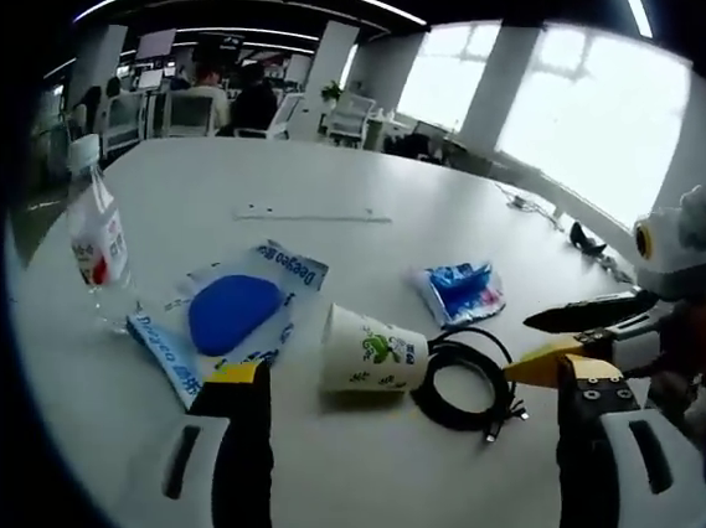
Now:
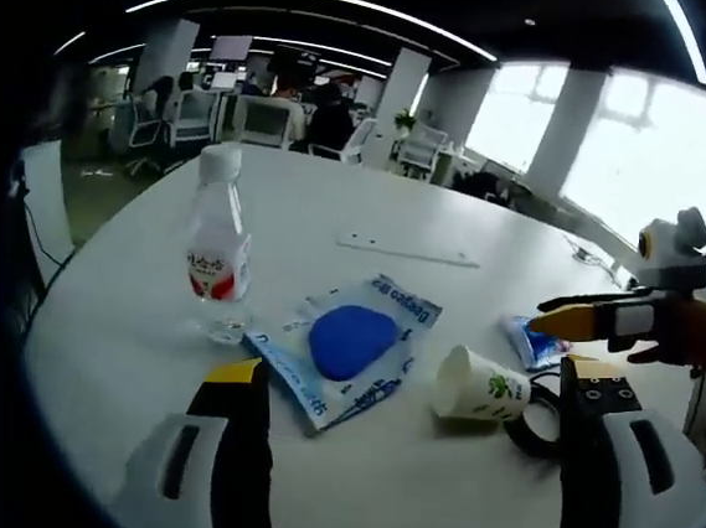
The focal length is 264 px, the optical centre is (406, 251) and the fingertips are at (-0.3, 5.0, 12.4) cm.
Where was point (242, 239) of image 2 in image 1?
[107, 218]
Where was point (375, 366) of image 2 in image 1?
[254, 336]
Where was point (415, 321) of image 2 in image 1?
[300, 284]
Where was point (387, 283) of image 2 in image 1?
[273, 247]
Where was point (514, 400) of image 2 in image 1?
[404, 365]
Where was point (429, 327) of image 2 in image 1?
[317, 289]
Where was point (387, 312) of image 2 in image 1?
[271, 278]
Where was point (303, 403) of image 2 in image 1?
[174, 382]
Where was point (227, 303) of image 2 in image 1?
[108, 287]
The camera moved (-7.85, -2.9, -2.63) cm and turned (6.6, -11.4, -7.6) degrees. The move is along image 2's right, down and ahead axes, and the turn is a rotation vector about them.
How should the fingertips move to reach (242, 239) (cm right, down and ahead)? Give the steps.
Match in image 1: (107, 218)
Lens distortion: too large to triangulate
Estimated depth ≈ 16.6 cm
Right of the camera ≈ -12.0 cm
Down from the camera ≈ -0.8 cm
Offset = (right, down, depth) - fingertips = (-12.0, -0.8, 16.6) - (-0.3, 5.0, 12.4) = (-11.7, -5.8, 4.2) cm
Would the fingertips close on that exact spot? no
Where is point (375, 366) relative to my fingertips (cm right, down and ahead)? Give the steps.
Match in image 1: (254, 336)
Lens distortion: too large to triangulate
Estimated depth ≈ 24.1 cm
Right of the camera ≈ -3.1 cm
Down from the camera ≈ 11.3 cm
Offset = (right, down, depth) - fingertips = (-3.1, 11.3, 24.1) - (-0.3, 5.0, 12.4) = (-2.8, 6.3, 11.7) cm
Would the fingertips close on that exact spot? no
